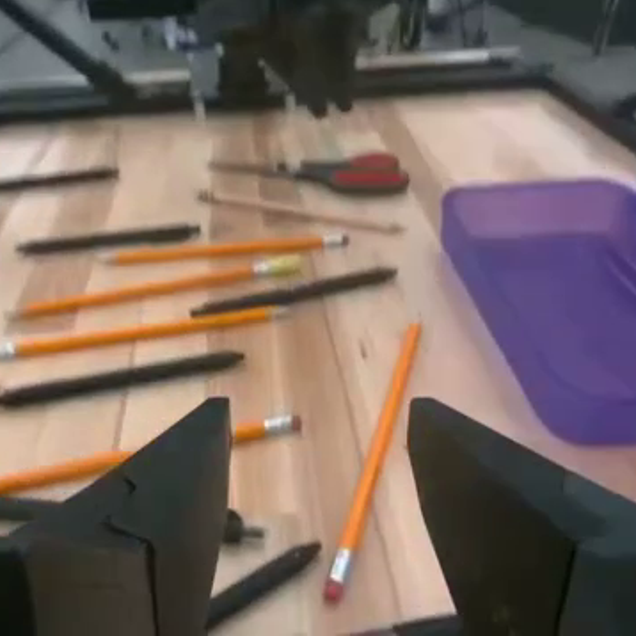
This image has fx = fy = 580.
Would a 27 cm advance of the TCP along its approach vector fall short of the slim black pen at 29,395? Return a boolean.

False

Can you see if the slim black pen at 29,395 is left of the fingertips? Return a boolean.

True

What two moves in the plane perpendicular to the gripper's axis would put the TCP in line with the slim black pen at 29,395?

Left by 14.2 cm, then down by 9.4 cm

